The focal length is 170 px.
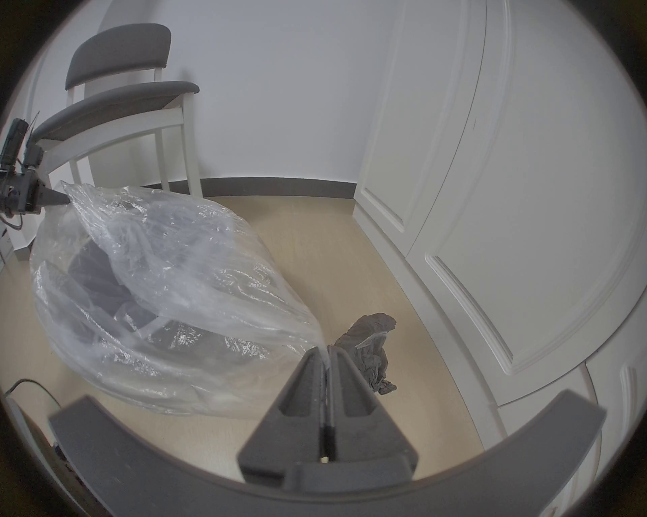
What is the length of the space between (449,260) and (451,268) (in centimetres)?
1.6

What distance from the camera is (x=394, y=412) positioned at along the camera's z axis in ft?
0.763

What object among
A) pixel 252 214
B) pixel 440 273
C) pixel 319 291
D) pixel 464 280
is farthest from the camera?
pixel 252 214

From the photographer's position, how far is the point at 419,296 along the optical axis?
40.1cm

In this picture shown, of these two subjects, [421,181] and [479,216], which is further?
[421,181]

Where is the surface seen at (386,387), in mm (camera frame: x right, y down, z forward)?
(92, 187, 211)

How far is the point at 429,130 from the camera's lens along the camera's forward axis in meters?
0.305

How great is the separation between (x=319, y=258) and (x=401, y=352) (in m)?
0.330

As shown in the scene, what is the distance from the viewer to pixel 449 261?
0.995 feet

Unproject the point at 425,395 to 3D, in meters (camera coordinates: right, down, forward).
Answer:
(0.199, 0.266, 0.255)

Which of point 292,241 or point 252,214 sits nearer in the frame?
point 292,241

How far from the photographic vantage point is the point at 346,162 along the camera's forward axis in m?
0.793

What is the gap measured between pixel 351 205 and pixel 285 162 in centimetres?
38.9

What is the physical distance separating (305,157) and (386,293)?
2.236ft

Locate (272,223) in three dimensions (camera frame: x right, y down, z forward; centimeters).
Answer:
(-18.9, -12.9, 62.6)

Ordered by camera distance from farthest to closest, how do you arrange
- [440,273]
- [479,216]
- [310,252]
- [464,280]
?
[310,252]
[440,273]
[464,280]
[479,216]

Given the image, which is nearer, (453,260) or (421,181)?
(453,260)

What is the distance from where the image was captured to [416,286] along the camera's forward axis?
410mm

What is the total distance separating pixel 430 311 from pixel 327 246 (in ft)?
1.180

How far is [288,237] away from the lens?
0.579 m

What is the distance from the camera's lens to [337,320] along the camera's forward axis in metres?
0.370

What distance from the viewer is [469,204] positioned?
0.251 meters

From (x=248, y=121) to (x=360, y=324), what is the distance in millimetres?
829
